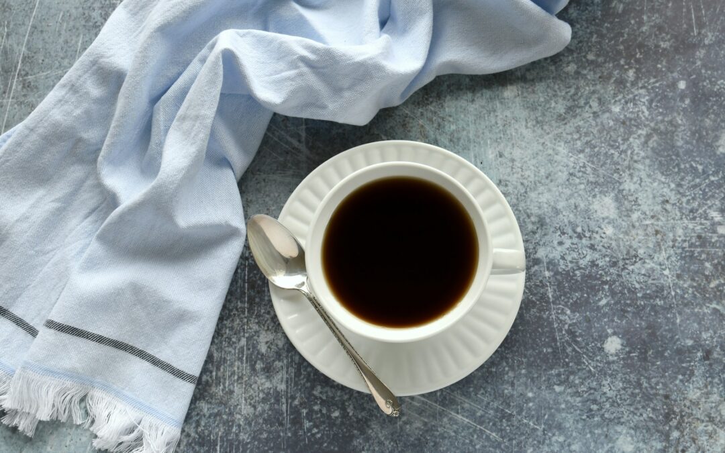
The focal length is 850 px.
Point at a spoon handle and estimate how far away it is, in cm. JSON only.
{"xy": [359, 362], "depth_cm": 47.5}
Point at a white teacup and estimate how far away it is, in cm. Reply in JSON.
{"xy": [460, 307], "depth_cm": 45.1}
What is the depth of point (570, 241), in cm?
52.0
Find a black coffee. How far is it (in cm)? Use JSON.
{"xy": [400, 252], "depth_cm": 46.8}
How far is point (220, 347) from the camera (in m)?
0.515
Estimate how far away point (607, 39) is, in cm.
53.4
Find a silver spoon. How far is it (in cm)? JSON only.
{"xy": [295, 277], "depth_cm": 49.0}
